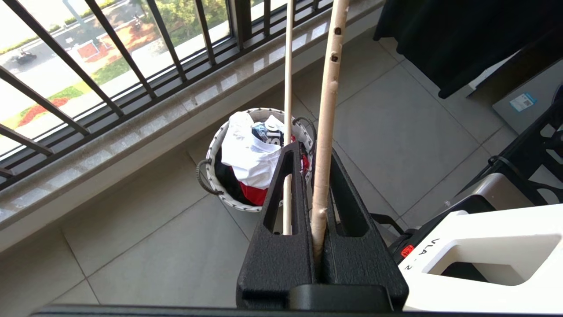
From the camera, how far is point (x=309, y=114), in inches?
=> 55.8 in
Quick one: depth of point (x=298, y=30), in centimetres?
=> 122.9 cm
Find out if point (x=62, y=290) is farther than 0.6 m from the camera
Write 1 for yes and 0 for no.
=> 1
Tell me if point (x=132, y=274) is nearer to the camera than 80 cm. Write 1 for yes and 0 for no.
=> 0
